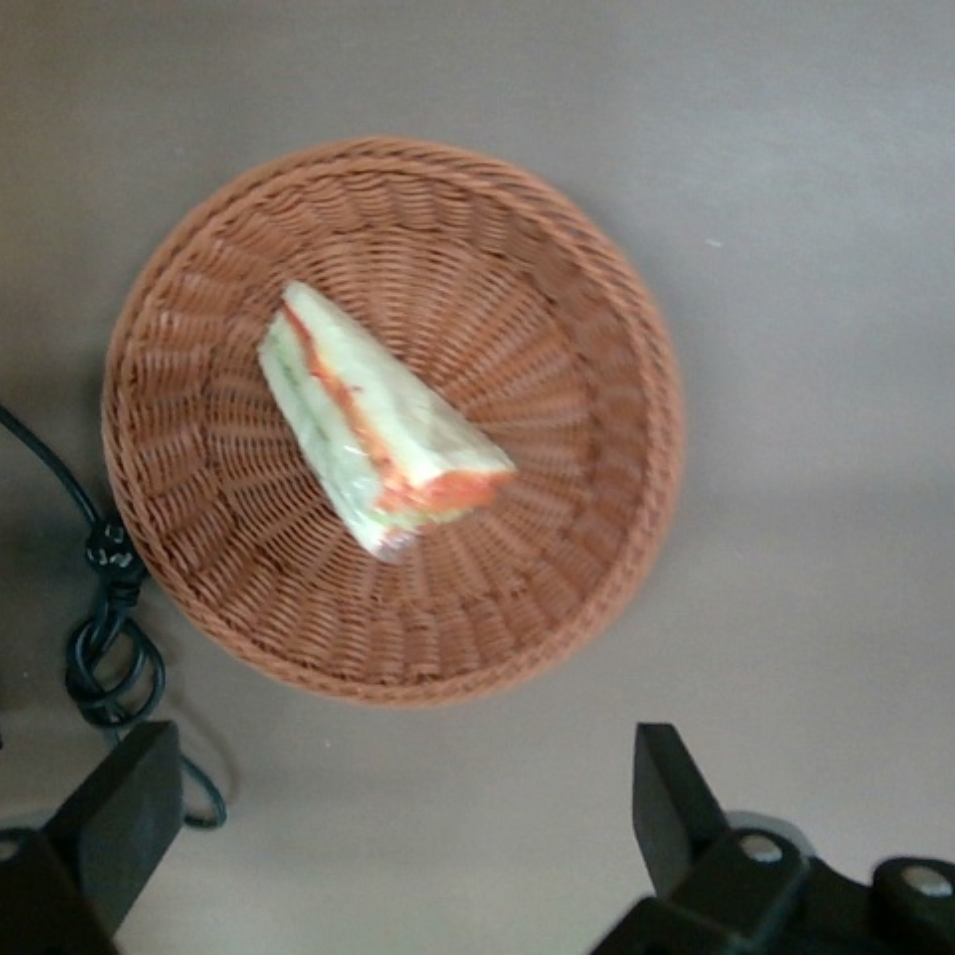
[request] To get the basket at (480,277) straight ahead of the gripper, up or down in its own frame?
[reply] up
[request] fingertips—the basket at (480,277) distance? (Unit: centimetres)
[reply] 28.9 cm
